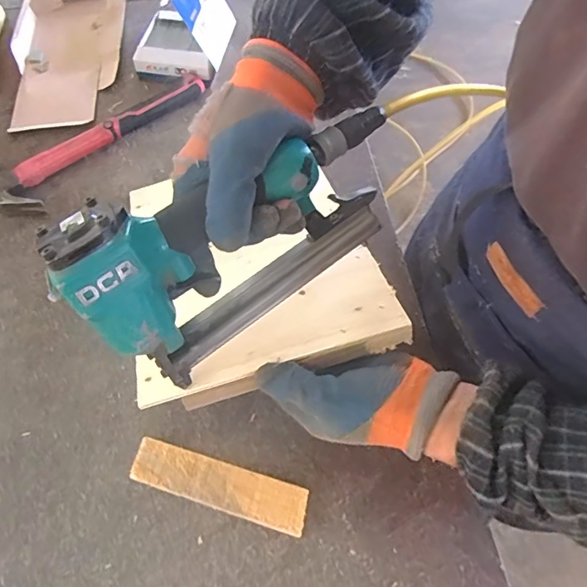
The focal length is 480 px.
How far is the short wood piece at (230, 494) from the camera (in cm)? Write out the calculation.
Edge pixels: (134, 457), (306, 515)
True span ≈ 16.1 cm
Apparent span = √((306 - 134)² + (515 - 457)²) = 182 px
Distance from the camera = focal length · true span / apparent span = 480 · 16.1 / 182 = 42.5 cm
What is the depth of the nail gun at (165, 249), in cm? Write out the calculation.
Edge pixels: (50, 298), (375, 190)
True span ≈ 26.5 cm
Apparent span = √((375 - 50)² + (298 - 190)²) = 342 px
Distance from the camera = focal length · true span / apparent span = 480 · 26.5 / 342 = 37.2 cm
